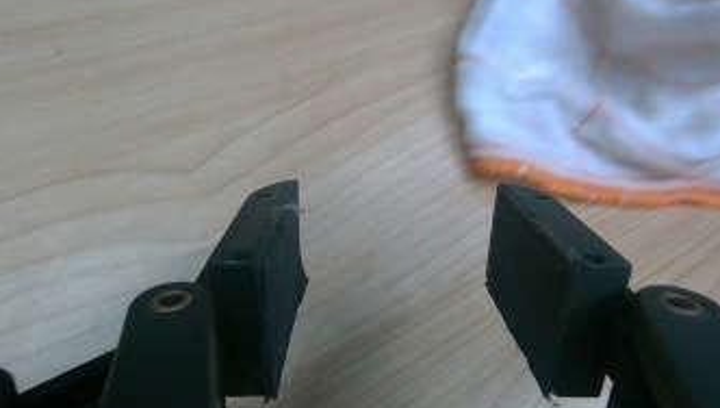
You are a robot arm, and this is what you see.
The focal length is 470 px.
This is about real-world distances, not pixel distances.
The straight-line distance between point (384, 148) and point (423, 200) is 1.0 in.
Point (213, 300) is at a depth of 2.8 in.
Between point (467, 150) and point (233, 255), the lens is nearest to point (233, 255).
Between point (423, 357) and point (384, 148), the one that lies farther from the camera is point (384, 148).
The vector from point (467, 150) to point (233, 255) has a length of 4.6 in.
The distance separating point (213, 300) and point (643, 244) is roughly 5.9 in.
Point (423, 200) sits 6.3 in from the camera.
In this image, the depth of point (643, 244) is roughly 6.4 in.
